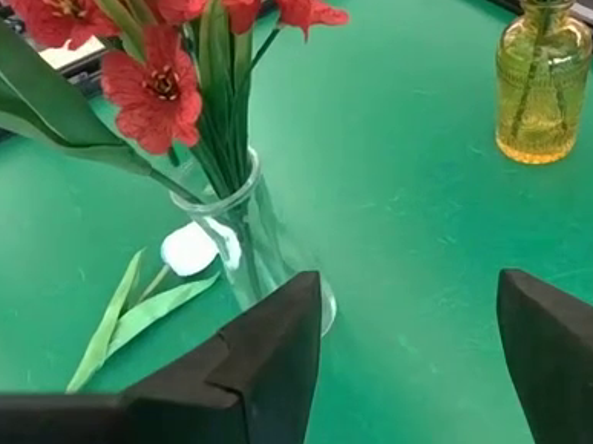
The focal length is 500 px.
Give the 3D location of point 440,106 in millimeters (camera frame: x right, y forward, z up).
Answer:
(136, 453, 109)

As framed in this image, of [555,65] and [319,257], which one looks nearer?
[555,65]

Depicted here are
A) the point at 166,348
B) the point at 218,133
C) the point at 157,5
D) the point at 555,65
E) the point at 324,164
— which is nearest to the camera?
the point at 157,5

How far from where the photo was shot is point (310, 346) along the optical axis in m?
0.092

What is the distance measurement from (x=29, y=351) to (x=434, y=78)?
1.397 feet

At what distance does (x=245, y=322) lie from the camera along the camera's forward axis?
0.265 feet

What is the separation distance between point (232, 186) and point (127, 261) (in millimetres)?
260

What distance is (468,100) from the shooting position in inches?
17.60

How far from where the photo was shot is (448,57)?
19.55 inches

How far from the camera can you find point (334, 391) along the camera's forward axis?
314 millimetres

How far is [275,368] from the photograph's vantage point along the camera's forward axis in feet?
0.232

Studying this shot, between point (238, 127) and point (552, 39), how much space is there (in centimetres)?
24.0

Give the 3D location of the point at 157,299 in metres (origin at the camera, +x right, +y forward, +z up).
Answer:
(-0.100, 0.377, -0.056)

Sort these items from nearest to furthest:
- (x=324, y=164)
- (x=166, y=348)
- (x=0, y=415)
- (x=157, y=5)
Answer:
(x=0, y=415) < (x=157, y=5) < (x=166, y=348) < (x=324, y=164)

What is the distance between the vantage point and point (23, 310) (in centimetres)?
43.9

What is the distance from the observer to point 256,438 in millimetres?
64

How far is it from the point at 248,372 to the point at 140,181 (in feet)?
1.522

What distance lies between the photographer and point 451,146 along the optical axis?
0.416 metres

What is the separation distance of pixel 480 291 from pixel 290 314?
276mm

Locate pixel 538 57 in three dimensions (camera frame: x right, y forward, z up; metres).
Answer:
(0.165, 0.318, 0.112)

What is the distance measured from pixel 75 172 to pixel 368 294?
35.5 centimetres

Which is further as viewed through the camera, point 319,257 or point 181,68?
point 319,257
